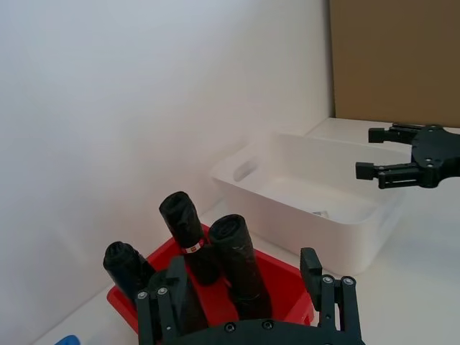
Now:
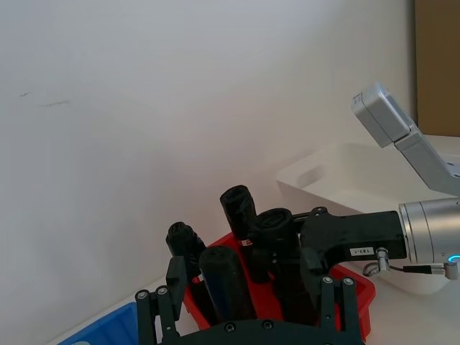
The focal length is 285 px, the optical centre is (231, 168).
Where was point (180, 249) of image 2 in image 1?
[122, 273]
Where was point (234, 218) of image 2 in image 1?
[177, 228]
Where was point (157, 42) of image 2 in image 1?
[66, 29]
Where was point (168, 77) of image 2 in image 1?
[84, 73]
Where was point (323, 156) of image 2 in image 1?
[256, 147]
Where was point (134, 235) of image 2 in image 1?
[61, 255]
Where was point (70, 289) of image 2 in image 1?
out of view
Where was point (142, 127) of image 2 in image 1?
[57, 132]
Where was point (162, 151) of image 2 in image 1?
[84, 157]
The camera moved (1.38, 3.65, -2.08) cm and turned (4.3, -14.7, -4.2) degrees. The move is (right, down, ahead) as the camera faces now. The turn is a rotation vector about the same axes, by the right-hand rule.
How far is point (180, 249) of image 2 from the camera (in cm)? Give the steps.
In image 1: (122, 273)
Lens distortion: small
With the camera's turn undone = (122, 273) rotated by (-4.3, 14.7, 4.2) degrees = (190, 285)
Disparity in y = 285 − 249 = 36 px
Pixels from centre = 285 − 168 = 117 px
Depth = (focal length × move down − pixels from centre × move ahead) / disparity = (285 × 3.65 − 117 × (-2.08)) / 36 = (1040.25 − (-243.36)) / 36 = 1283.61 / 36 = 35.7 cm
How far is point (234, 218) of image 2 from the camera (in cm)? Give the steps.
In image 1: (177, 228)
Lens distortion: small
With the camera's turn undone = (177, 228) rotated by (-4.3, 14.7, 4.2) degrees = (245, 248)
Disparity in y = 248 − 218 = 30 px
Pixels from centre = 248 − 168 = 80 px
Depth = (focal length × move down − pixels from centre × move ahead) / disparity = (285 × 3.65 − 80 × (-2.08)) / 30 = (1040.25 − (-166.4)) / 30 = 1206.65 / 30 = 40.2 cm
